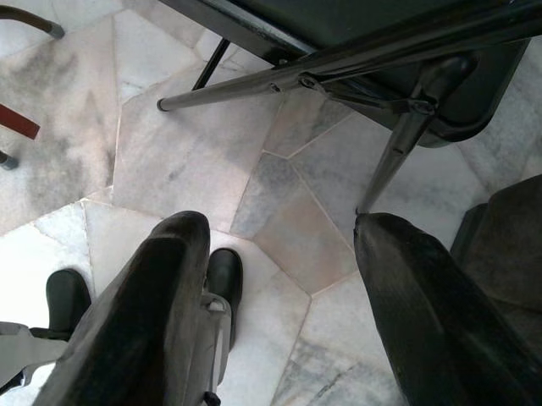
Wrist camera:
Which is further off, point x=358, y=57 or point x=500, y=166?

point x=500, y=166

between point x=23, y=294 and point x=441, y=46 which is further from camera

point x=23, y=294

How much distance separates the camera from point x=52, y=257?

roughly 63.9 cm

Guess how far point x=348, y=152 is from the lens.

roughly 66.9 cm

